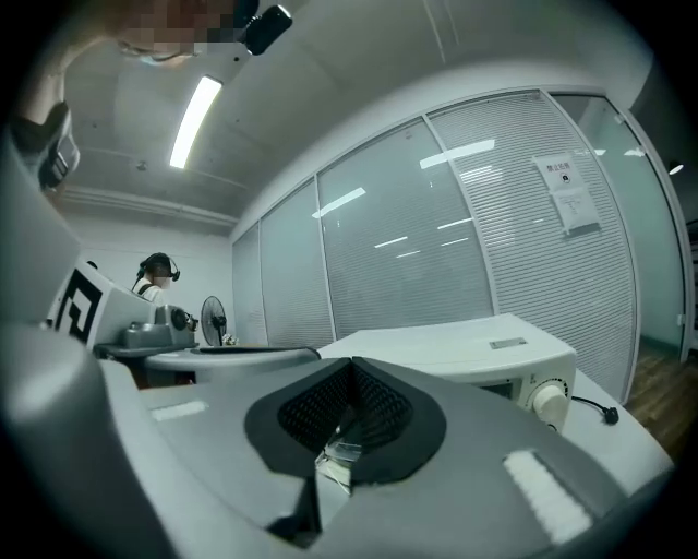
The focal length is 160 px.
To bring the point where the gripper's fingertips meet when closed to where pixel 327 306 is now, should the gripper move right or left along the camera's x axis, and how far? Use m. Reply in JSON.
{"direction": "left", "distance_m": 0.185}

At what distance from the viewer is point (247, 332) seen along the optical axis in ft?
7.115

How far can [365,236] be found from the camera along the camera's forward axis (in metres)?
1.140

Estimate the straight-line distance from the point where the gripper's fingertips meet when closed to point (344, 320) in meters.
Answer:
1.149

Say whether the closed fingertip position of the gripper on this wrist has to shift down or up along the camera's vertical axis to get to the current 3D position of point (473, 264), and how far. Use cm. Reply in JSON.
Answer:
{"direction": "up", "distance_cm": 12.0}

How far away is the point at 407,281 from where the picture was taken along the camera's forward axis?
96.5cm

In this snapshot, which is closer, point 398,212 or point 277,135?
point 398,212

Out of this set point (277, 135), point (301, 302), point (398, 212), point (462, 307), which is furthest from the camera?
point (277, 135)

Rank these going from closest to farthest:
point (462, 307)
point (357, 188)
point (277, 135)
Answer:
point (462, 307), point (357, 188), point (277, 135)

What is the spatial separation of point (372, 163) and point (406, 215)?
0.549 m

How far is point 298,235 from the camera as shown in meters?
1.558

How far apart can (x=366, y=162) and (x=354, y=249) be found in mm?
719

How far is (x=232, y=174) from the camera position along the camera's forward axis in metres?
2.124

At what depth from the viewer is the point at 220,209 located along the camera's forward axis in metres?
2.382

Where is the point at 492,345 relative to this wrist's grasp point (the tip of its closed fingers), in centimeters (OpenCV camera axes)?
(19.6, 3.9, 6.5)

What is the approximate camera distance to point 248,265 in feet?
7.130

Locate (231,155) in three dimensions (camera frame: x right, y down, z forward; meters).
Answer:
(-1.835, -1.867, 1.847)

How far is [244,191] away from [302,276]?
216.8 cm

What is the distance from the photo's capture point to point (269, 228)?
1.875 metres

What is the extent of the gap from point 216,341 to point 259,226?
73.35 inches

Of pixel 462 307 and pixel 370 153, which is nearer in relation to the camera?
pixel 462 307

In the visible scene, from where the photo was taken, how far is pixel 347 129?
127.6 cm

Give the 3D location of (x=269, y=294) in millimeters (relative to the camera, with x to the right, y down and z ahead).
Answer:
(-953, 198, 1806)

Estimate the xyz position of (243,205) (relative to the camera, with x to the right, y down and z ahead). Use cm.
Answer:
(-181.0, -120.3, 235.7)

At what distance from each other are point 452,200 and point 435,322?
0.714 metres

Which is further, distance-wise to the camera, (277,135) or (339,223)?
(277,135)

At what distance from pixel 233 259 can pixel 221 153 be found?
1.758 meters
